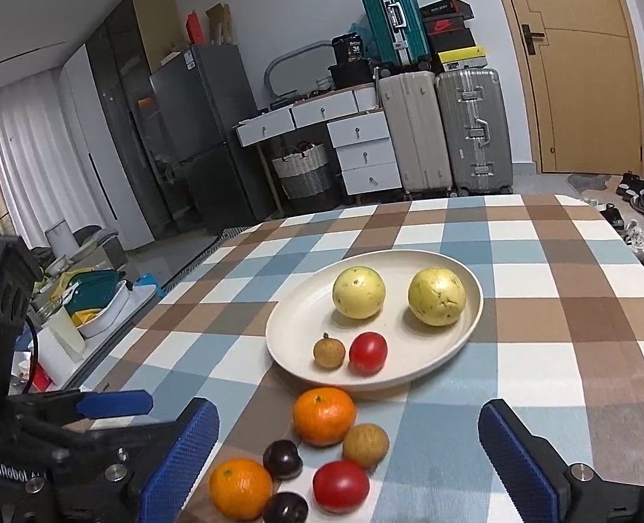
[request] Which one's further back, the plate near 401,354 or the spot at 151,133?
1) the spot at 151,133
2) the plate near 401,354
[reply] 1)
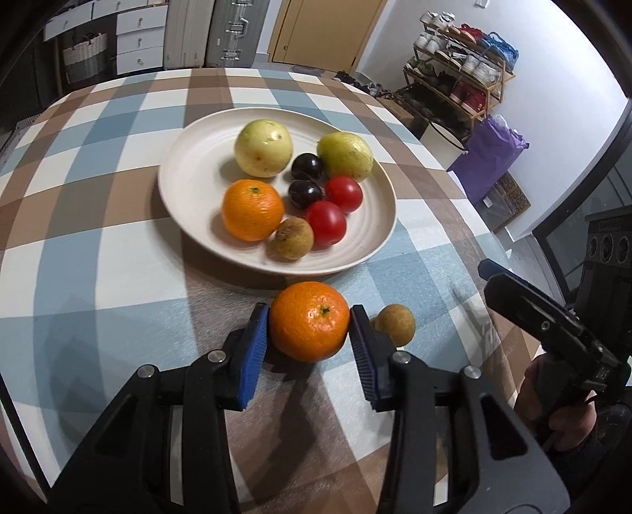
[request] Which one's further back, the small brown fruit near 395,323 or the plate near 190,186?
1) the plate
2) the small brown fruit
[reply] 1)
